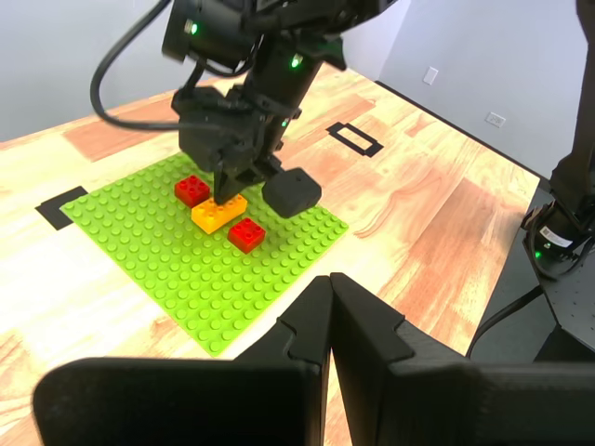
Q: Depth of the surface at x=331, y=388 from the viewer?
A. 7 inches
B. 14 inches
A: B.
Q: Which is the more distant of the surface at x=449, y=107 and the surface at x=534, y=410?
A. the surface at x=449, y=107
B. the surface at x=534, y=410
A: A.
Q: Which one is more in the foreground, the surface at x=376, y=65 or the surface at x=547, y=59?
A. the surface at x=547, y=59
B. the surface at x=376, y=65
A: A.
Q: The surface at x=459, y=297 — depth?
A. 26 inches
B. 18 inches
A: B.
